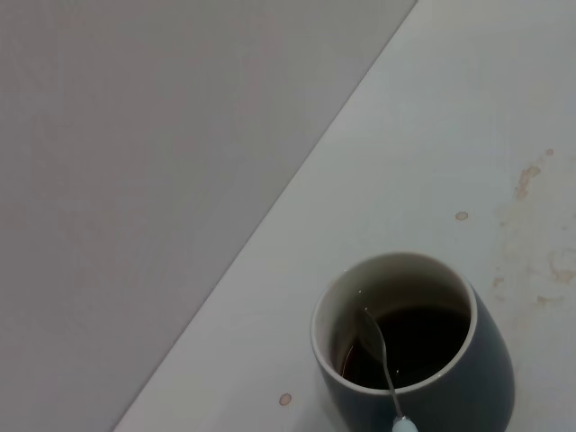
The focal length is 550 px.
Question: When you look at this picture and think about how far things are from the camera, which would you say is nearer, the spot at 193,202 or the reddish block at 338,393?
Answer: not found

Question: The grey cup at 409,347 or the spot at 332,194: which one is nearer the camera?
Answer: grey cup at 409,347

